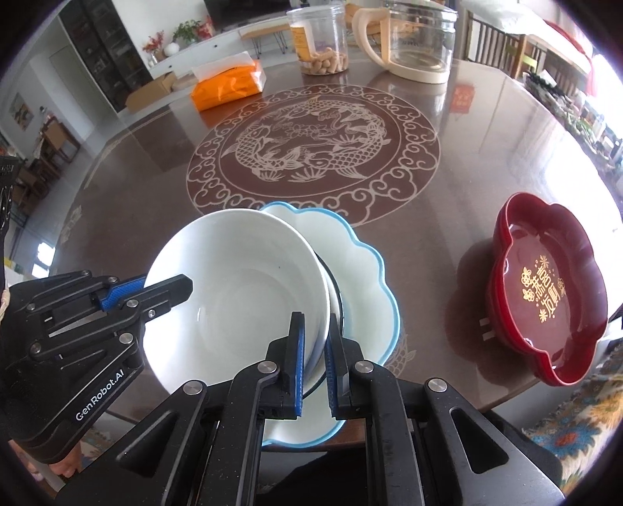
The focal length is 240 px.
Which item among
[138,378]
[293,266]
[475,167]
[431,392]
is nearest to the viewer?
[431,392]

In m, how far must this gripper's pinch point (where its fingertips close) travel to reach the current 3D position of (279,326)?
0.024

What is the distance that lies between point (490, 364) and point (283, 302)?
0.610ft

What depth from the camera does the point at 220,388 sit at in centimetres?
7.1

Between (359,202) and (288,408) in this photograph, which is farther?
(359,202)

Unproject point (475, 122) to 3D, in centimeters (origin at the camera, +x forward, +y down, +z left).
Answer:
(27.3, -21.9, -27.1)

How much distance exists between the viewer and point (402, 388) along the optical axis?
0.227 feet

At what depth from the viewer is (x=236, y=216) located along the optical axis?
0.128 metres

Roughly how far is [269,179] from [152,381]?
26.4cm

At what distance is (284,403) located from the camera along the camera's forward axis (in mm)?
66

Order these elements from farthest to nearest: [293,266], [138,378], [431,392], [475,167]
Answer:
[475,167] → [138,378] → [293,266] → [431,392]

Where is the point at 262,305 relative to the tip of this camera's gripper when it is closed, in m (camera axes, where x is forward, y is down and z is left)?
(0.018, -0.007, 0.030)

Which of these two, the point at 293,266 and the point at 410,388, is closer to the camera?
the point at 410,388

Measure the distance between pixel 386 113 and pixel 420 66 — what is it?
0.189 meters

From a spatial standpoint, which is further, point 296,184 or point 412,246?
point 296,184

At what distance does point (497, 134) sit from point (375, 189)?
26.7 centimetres

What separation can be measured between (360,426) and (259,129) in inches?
15.18

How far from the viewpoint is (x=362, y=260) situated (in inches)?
6.24

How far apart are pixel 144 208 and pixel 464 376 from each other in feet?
1.450

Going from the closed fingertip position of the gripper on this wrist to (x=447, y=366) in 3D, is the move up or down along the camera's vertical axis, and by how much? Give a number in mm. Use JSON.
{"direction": "down", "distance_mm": 52}

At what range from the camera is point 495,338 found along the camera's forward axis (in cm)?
15.8

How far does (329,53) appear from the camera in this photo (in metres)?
0.337

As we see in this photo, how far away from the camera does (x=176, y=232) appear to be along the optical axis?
263 millimetres

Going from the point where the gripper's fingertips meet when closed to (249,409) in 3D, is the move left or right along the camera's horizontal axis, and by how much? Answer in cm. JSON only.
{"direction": "left", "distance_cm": 1.8}

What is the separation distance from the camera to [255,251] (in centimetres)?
13.9

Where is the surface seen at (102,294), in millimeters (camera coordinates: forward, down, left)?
(105, 22, 125)

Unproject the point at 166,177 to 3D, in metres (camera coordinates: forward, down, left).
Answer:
(0.318, -0.128, 0.225)
